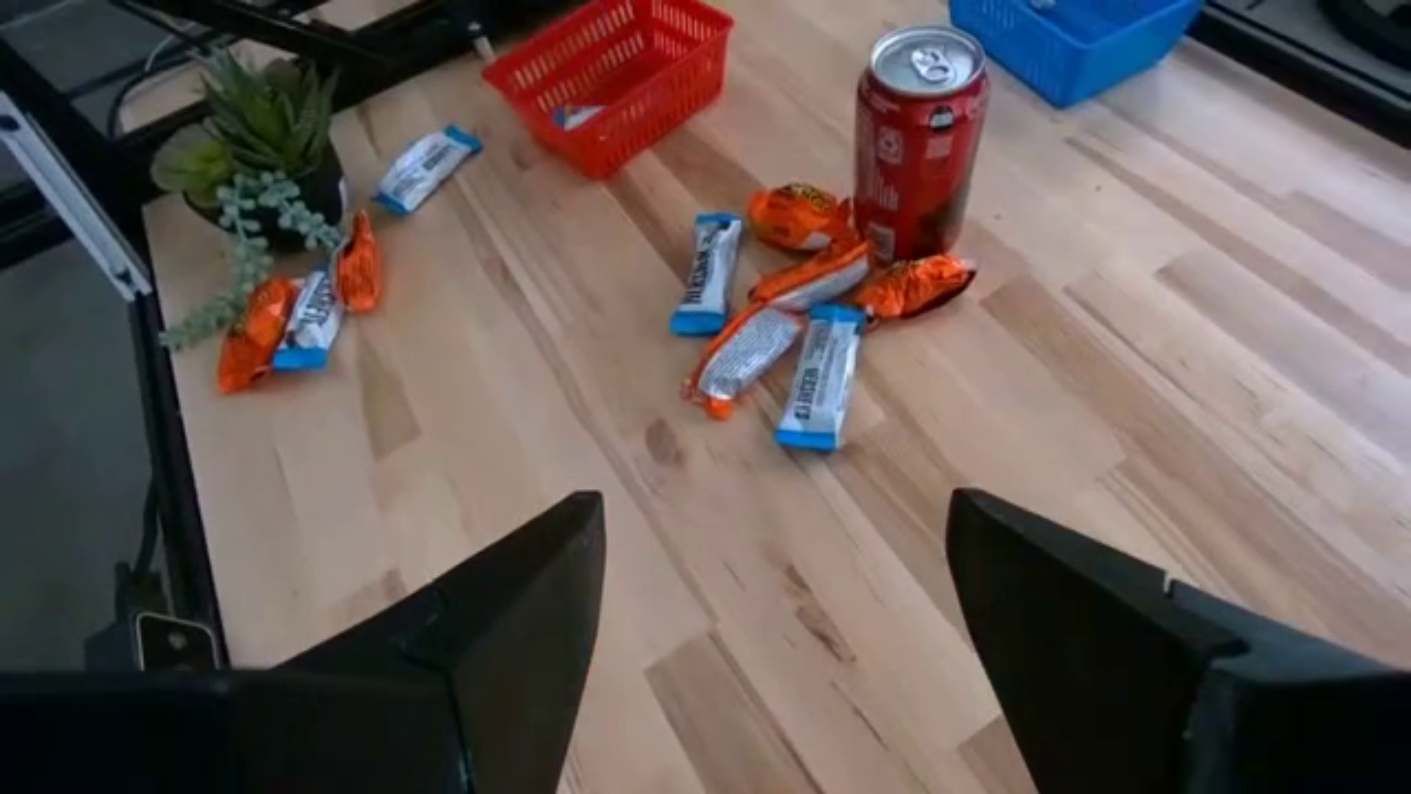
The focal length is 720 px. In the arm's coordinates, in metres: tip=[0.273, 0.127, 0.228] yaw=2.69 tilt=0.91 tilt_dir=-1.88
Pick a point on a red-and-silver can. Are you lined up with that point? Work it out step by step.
Red-and-silver can: at (922, 87)
Going straight down, the gripper lands at: (844, 720)
Error right in the picture ≈ 0.063 m
Error up in the picture ≈ 0.260 m
Picture right, in the arm's axes = (cos(yaw), sin(yaw)) = (cos(2.69), sin(2.69)) = (-0.900, 0.436)
Picture up, in the arm's axes = (-sin(yaw), cos(yaw)) = (-0.436, -0.900)
Move = error right × picture right + error up × picture up = 0.063 × (-0.900, 0.436) + 0.260 × (-0.436, -0.900) = (-0.170, -0.207) m
Goal = tip + move = (0.273, 0.127) + (-0.170, -0.207) = (0.103, -0.080) m
Distance to move = √((-0.170)² + (-0.207)²) = 0.268 m
Lined up (within 0.02 m)? 0.268 ≥ 0.02, so no
